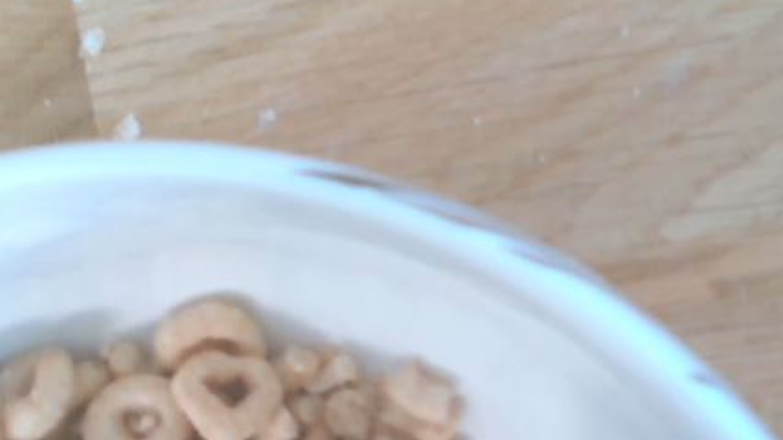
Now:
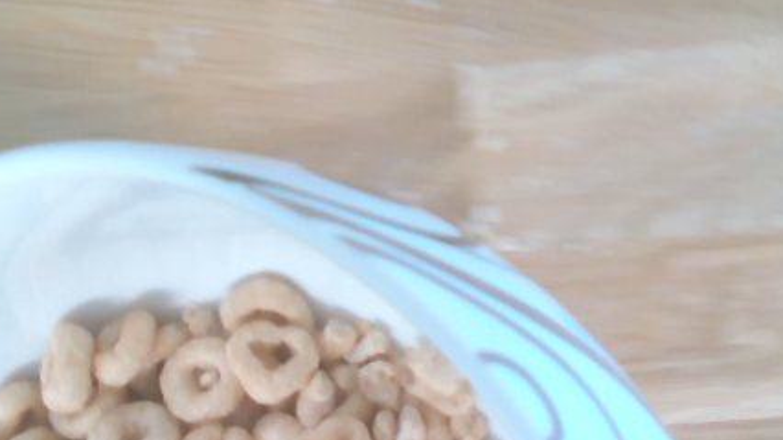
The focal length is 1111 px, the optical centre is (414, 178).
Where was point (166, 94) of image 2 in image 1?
out of view
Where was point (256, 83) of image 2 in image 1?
out of view
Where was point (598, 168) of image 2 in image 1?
[325, 160]
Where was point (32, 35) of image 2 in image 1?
out of view
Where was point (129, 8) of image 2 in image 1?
out of view
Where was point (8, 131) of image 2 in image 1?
out of view
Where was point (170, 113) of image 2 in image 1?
out of view
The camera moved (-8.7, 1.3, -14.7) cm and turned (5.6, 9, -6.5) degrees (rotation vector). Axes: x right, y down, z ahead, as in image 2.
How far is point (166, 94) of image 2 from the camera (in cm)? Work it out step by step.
Match in image 1: out of view, so can't triangulate
Depth ≈ 30.4 cm
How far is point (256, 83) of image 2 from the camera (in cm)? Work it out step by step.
Match in image 1: out of view, so can't triangulate
Depth ≈ 30.3 cm
